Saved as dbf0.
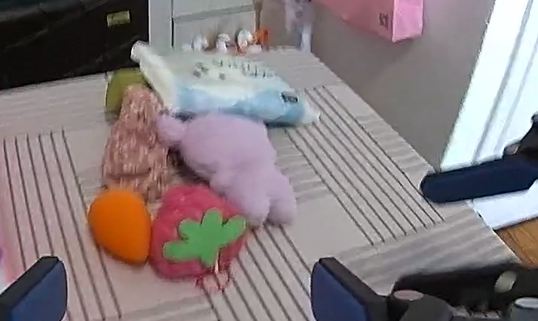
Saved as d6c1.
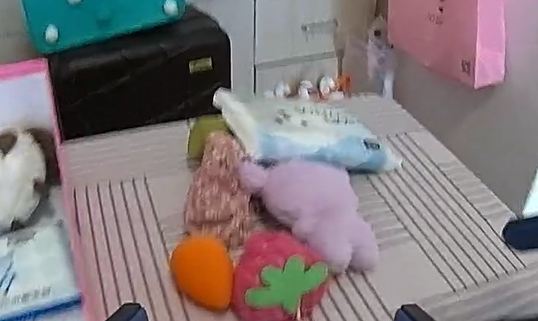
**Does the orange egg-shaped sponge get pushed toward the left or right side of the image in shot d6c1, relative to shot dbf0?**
Right.

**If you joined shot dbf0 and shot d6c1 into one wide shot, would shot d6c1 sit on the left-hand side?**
Yes.

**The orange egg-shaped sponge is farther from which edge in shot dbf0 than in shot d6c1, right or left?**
Right.

